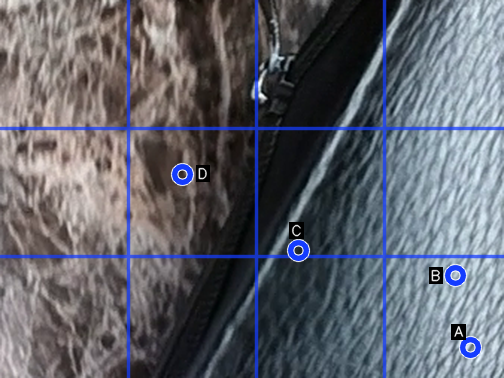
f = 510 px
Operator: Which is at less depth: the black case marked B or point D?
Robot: The black case marked B
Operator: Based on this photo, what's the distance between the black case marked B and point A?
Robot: 1.2 cm
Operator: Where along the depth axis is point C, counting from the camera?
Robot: 7.2 cm
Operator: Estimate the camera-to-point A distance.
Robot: 7.4 cm
